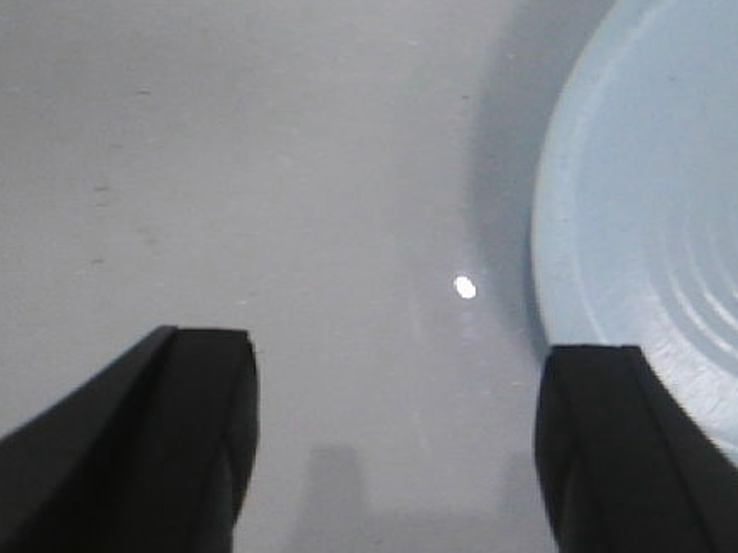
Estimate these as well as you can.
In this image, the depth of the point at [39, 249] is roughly 0.247 m.
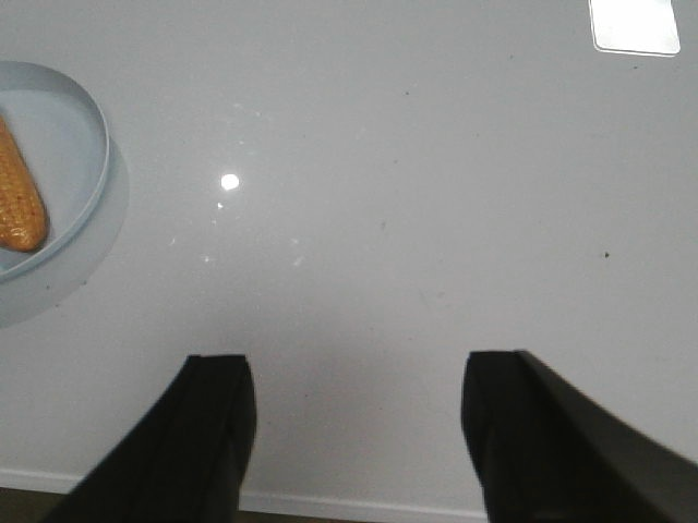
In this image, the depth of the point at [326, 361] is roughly 0.334 m.
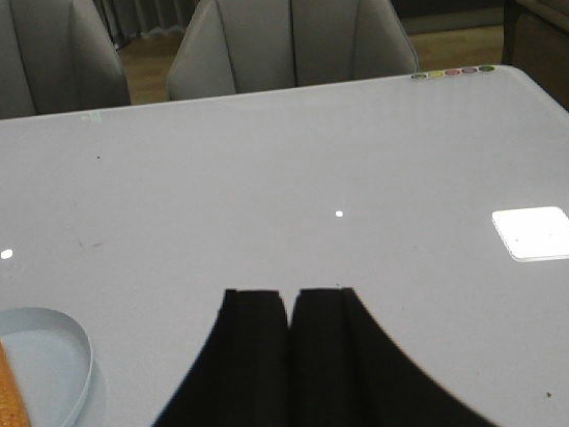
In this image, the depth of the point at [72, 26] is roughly 1.085 m.
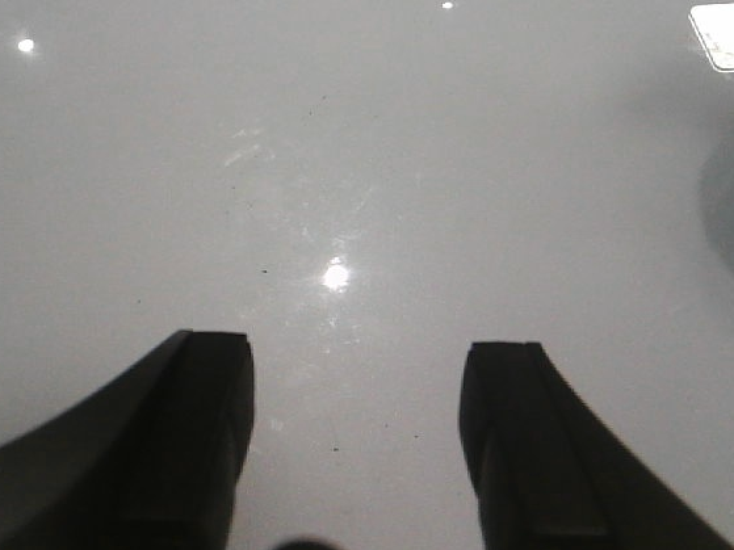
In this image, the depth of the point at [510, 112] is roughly 0.439 m.
